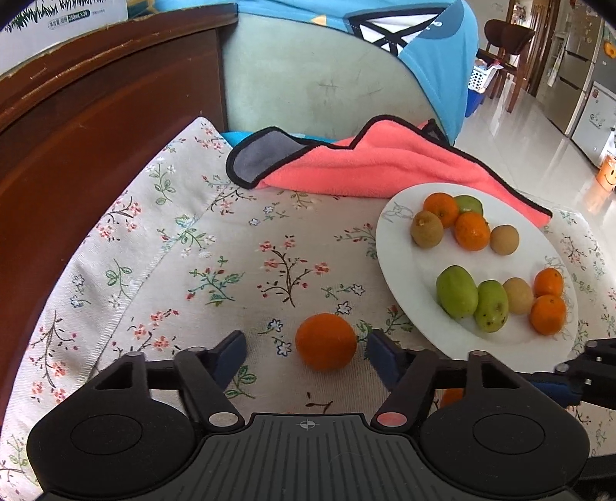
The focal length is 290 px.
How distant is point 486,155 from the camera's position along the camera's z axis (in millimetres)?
1076

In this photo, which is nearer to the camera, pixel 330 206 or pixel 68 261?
pixel 68 261

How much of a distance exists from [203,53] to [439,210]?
30.4 centimetres

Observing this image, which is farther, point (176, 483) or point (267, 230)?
point (267, 230)

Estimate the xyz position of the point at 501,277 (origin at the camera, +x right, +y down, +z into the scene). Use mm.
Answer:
(165, 9, 206)

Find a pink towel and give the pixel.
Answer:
(377, 166)

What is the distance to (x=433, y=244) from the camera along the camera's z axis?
0.211 meters

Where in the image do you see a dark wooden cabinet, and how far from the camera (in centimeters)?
(96, 127), 15.6 centimeters

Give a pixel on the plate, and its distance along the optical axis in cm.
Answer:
(400, 262), 20.0 cm

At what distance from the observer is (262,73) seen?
30.6 centimetres

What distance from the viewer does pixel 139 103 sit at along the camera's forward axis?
0.627 feet

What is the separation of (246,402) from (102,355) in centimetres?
10.9

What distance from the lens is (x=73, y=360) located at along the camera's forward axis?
134 mm

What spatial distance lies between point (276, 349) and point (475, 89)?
5.689ft

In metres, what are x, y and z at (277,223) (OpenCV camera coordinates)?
(-0.026, -0.036, 0.235)

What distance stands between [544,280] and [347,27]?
32.2 cm

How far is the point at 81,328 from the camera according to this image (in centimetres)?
14.6

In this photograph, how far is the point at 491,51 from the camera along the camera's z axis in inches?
70.48

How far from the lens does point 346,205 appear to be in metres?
0.258

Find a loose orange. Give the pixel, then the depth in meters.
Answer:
(325,341), 0.145 meters

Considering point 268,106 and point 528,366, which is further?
point 268,106
